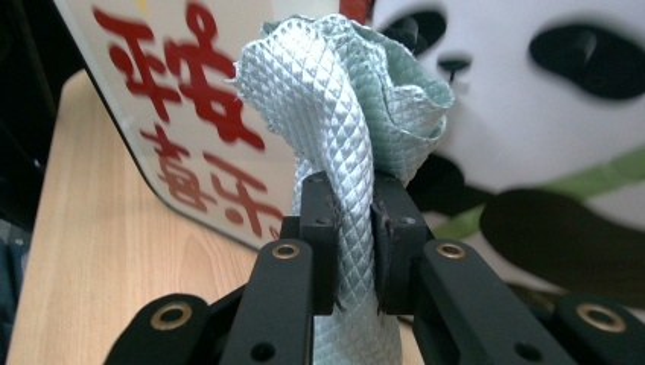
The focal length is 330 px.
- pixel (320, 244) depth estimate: 2.9 in
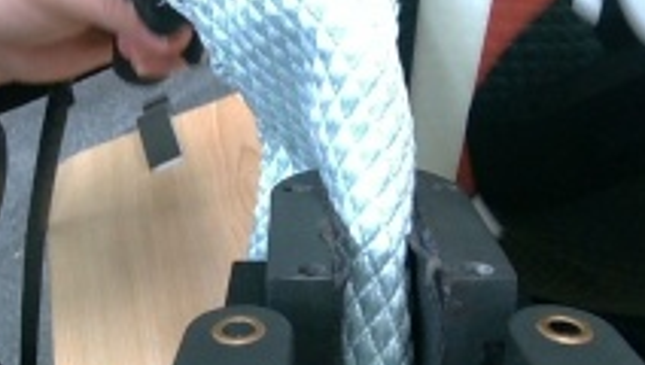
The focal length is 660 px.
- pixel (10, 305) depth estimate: 45.1 in
